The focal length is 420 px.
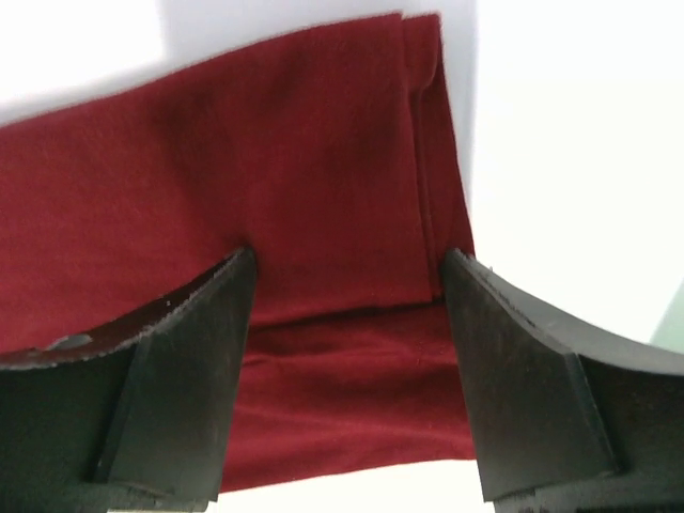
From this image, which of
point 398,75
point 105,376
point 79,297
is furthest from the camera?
point 79,297

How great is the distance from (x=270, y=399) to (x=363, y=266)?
71 millimetres

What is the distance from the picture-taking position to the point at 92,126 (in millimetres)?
125

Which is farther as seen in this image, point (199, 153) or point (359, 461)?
point (359, 461)

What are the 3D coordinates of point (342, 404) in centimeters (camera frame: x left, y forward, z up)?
(0.2, 17.0, -5.9)

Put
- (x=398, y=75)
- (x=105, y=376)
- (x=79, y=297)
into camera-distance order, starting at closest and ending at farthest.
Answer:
(x=105, y=376) → (x=398, y=75) → (x=79, y=297)

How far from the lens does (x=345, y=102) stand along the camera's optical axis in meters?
0.12

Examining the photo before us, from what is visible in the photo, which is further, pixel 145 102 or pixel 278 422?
pixel 278 422

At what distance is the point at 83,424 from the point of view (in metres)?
0.06

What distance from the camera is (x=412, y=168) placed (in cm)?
12.7

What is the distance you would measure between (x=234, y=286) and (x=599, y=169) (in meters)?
0.12

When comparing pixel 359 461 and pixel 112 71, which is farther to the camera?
pixel 359 461

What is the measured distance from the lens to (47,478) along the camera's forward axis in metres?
0.05

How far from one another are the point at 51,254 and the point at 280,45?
109 millimetres

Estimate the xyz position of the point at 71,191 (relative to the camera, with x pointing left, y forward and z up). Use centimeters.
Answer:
(9.0, 13.5, 2.2)

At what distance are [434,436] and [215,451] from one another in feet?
0.32

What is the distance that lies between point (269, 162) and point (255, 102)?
0.02 m

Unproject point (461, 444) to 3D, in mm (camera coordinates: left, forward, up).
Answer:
(-48, 175, -78)

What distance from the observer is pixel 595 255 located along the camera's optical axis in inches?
5.67

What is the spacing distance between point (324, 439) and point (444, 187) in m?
0.12

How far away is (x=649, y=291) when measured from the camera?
0.15 meters

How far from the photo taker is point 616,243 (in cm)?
14.2

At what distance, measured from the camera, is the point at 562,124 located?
5.02 inches
